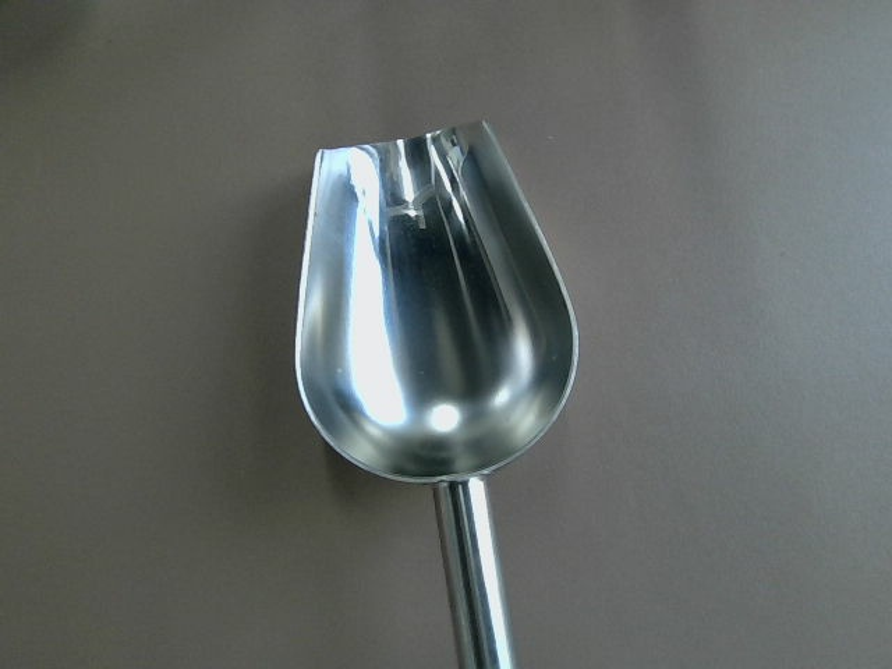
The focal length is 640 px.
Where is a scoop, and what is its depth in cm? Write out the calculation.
Location: (435, 354)
Endpoints: (298, 384), (564, 401)
Apparent size = sqrt((564 - 298)^2 + (401 - 384)^2) = 267 px
True size: about 9.0 cm
Distance = focal length * true size / apparent size = 640 * 9.0 / 267 = 21.6 cm
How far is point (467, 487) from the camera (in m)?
0.209
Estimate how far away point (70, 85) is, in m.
0.290
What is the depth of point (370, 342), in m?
0.238
